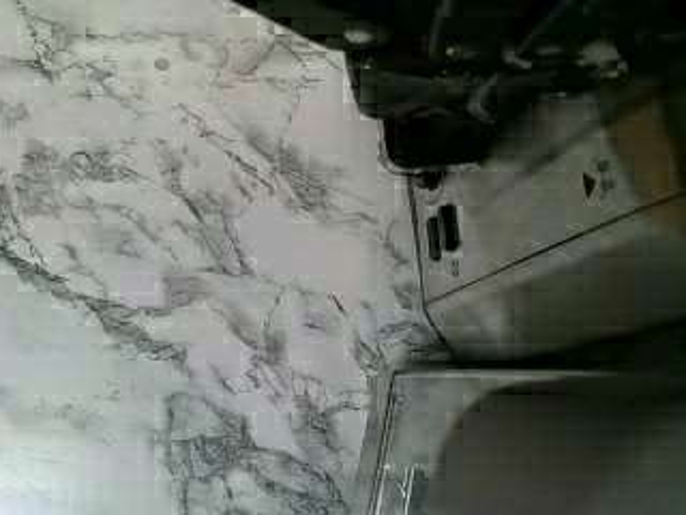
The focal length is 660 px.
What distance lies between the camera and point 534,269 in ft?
0.571

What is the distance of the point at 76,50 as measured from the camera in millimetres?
279

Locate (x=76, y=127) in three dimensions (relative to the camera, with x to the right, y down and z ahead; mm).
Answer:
(-112, -54, 272)

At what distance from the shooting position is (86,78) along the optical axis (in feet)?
0.909

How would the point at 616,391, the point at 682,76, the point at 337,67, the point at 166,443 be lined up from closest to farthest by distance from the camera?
the point at 616,391 → the point at 682,76 → the point at 166,443 → the point at 337,67

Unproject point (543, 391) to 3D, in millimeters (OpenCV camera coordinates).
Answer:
(20, 14, 68)

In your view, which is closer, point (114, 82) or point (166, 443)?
point (166, 443)

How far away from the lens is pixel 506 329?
20.5cm

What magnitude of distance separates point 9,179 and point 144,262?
0.211 ft

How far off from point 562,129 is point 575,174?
1.2 cm

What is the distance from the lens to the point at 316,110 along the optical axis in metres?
0.292

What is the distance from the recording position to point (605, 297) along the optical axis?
6.18 inches

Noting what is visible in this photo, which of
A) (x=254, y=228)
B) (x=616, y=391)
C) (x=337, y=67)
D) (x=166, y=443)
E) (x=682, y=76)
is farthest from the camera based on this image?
(x=337, y=67)

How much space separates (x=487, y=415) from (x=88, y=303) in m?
0.224

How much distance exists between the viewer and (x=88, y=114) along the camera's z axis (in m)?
0.274

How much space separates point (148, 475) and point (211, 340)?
2.18 inches

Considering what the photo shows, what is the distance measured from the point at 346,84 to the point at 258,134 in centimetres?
4.6

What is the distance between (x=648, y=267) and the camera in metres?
0.141

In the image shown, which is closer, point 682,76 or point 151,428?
point 682,76

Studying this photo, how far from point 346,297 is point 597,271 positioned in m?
0.135

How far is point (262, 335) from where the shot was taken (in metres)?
0.267

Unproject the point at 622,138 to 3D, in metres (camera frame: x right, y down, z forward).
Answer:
(0.057, -0.024, 0.139)
